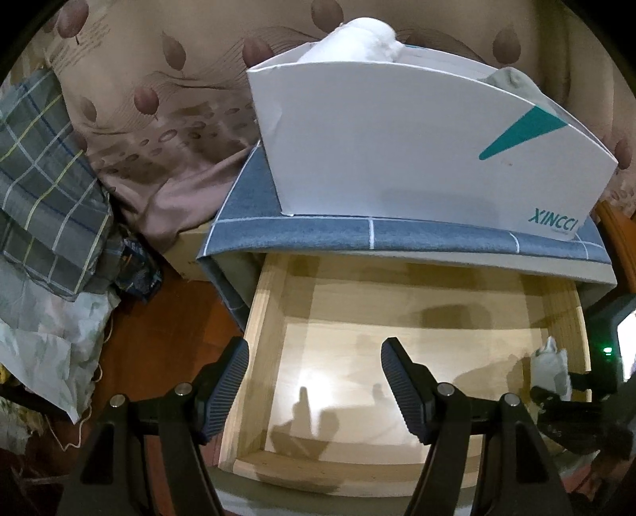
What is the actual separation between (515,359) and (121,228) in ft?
3.202

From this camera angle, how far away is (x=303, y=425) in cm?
22.5

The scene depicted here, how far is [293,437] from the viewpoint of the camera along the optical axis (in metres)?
0.219

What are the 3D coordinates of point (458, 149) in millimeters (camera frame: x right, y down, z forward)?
(87, -75, 116)

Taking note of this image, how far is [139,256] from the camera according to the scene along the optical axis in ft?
2.020

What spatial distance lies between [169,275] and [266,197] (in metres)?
0.727

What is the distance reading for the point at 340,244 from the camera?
0.166 meters

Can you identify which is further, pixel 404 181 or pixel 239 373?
pixel 404 181

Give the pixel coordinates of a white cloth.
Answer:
(365, 40)

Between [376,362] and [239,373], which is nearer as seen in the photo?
[239,373]

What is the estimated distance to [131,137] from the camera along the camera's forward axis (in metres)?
0.402

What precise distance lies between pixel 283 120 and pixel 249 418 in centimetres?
23.2

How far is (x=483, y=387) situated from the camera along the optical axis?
0.218m

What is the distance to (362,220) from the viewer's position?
0.173m

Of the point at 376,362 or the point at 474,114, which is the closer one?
the point at 474,114

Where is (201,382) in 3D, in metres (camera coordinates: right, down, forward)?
(-0.041, 0.040, 0.076)

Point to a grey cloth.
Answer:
(512, 82)

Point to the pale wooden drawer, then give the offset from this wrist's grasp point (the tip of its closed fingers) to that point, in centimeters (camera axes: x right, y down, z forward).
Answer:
(261, 318), offset (-4.8, 0.6, 8.8)

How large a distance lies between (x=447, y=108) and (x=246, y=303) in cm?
27.4

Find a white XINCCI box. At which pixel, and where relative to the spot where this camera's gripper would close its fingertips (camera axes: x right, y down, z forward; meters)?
(397, 150), offset (0.050, -0.109, -0.002)

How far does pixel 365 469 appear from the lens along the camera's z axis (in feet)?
0.570
